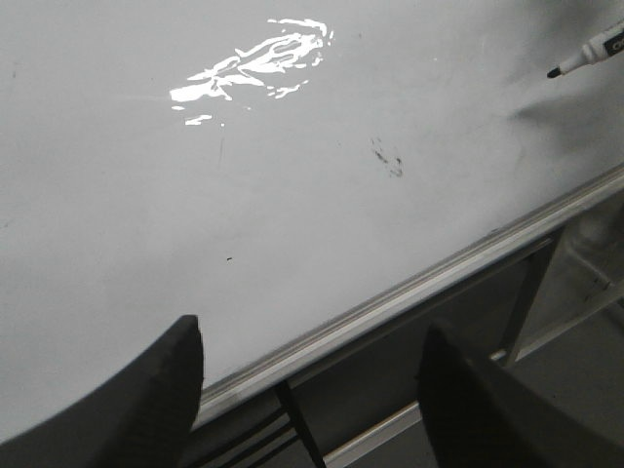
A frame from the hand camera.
depth at the surface at [400, 99]: 11.5 inches
viewer distance to the surface at [549, 178]: 13.5 inches
camera-to-surface at [65, 208] distance: 9.8 inches
the surface at [39, 130] depth (from camera): 9.3 inches
